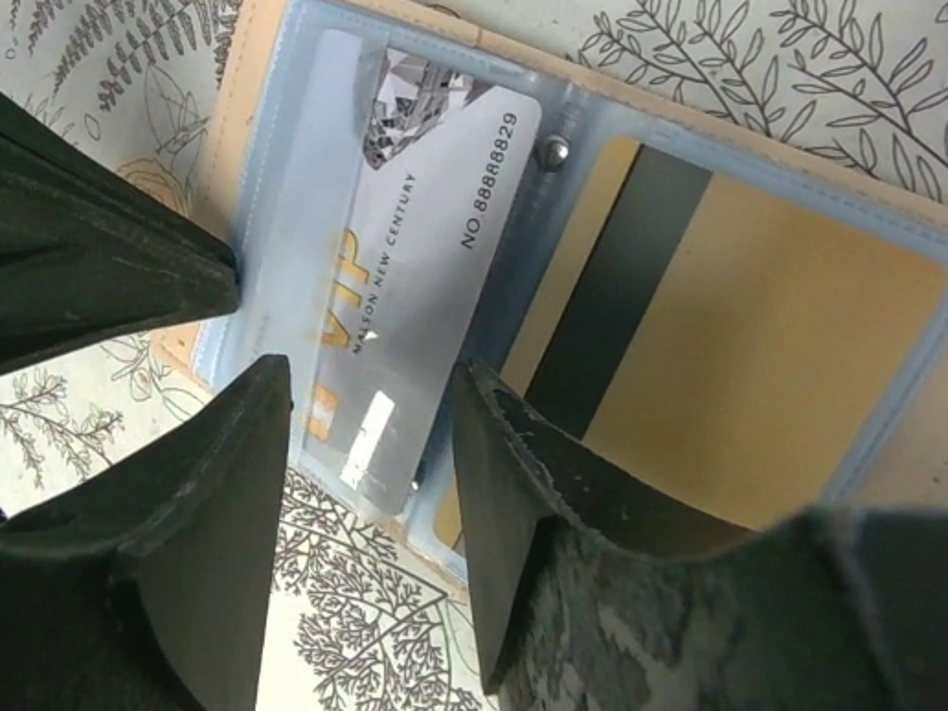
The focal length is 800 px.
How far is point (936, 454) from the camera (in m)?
0.120
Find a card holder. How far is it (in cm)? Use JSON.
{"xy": [724, 302], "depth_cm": 13.1}
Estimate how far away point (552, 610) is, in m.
0.067
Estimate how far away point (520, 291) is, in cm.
15.1
